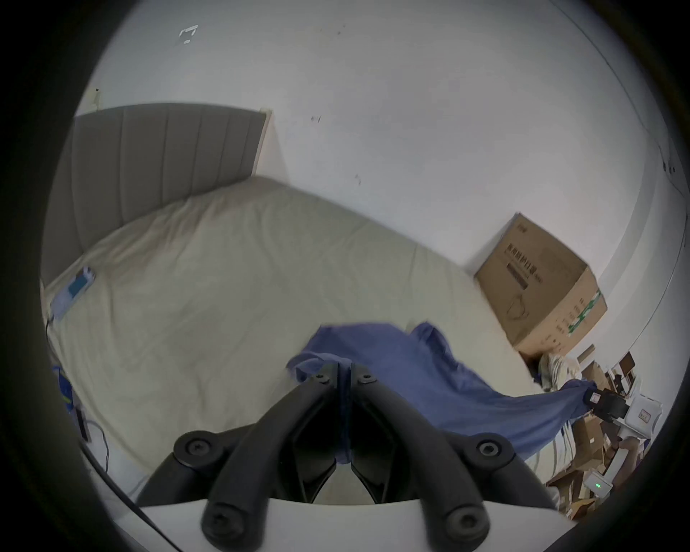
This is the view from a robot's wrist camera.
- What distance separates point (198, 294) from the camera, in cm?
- ~34.5cm
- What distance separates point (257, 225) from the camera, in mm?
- ~614mm
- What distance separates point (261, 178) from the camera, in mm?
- ~1008mm
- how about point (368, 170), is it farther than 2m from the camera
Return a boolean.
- false
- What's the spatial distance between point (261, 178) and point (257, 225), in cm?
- ~58.5cm
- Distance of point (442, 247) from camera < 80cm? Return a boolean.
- false
